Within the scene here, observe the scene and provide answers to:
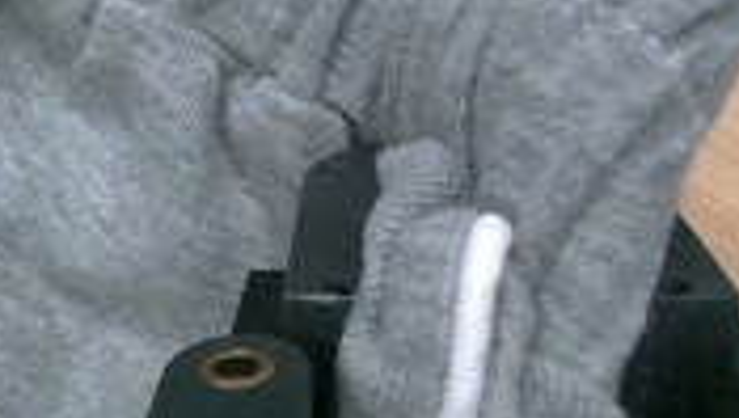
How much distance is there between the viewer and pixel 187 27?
9.5 cm

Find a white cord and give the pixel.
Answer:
[458,373]

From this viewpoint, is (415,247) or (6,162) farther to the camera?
(6,162)

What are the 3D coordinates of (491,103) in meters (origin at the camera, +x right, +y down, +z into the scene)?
(0.011, -0.010, 0.082)

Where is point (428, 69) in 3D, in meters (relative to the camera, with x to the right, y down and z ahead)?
(0.006, -0.013, 0.087)

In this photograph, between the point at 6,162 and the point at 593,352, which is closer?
the point at 593,352

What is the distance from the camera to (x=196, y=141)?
0.10 m

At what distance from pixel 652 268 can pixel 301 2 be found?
0.04 m

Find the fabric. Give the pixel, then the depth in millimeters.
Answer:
(491,293), 74 millimeters

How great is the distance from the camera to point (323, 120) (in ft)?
0.31

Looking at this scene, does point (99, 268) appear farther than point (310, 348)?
Yes

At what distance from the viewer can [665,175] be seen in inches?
3.03

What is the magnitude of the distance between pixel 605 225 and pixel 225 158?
0.04 m

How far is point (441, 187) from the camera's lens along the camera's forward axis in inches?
3.29

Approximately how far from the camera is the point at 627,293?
3.01 inches

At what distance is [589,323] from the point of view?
0.07 metres

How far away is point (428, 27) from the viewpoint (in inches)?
3.39
